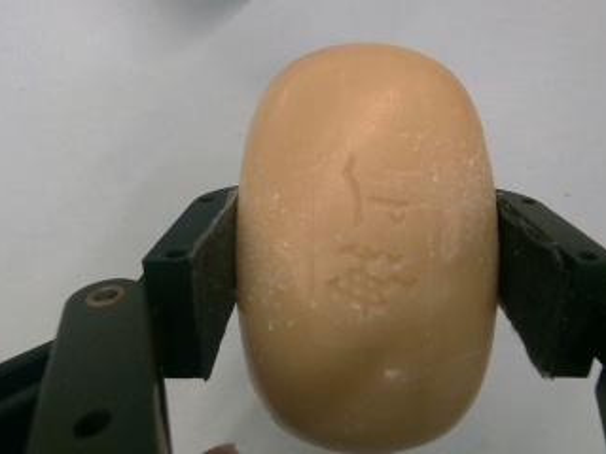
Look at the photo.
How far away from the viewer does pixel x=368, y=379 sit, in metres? 0.077
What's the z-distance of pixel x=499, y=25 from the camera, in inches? 7.4
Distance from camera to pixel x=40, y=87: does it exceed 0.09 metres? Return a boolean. true
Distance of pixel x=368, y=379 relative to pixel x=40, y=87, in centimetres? 20.1
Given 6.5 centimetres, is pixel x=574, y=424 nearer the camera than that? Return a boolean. false
